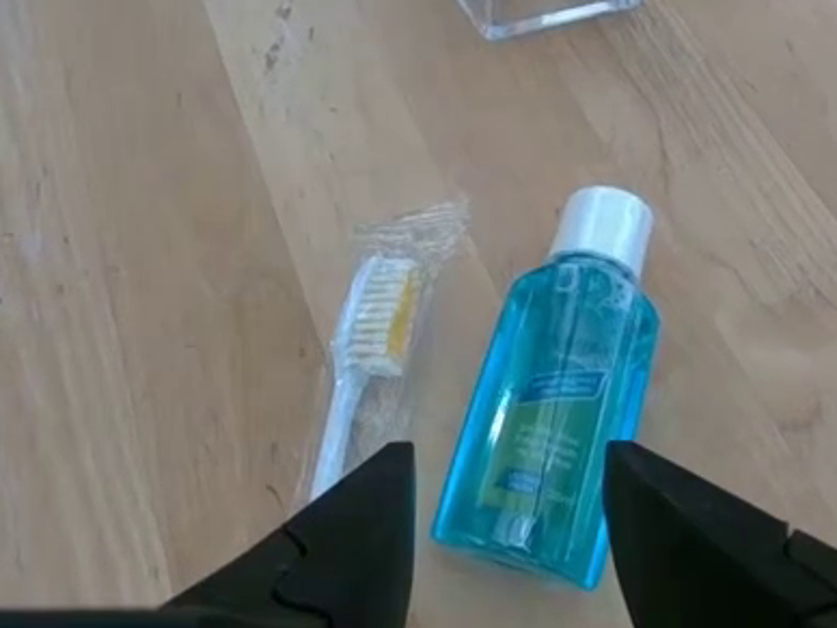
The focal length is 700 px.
The width across the small blue mouthwash bottle @ (540,415) works out to 35 mm.
